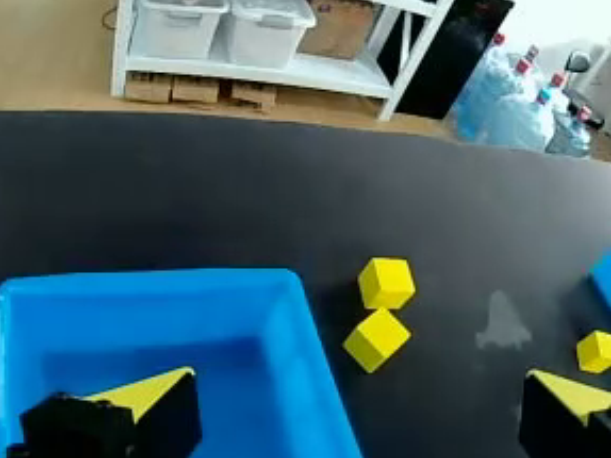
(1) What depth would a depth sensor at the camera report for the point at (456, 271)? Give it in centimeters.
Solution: It's 40.0 cm away.
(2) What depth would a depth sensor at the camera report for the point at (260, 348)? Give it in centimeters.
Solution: It's 29.2 cm away.
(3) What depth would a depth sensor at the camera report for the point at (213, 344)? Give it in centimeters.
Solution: It's 28.4 cm away.
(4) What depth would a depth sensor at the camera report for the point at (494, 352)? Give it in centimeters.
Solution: It's 35.1 cm away.
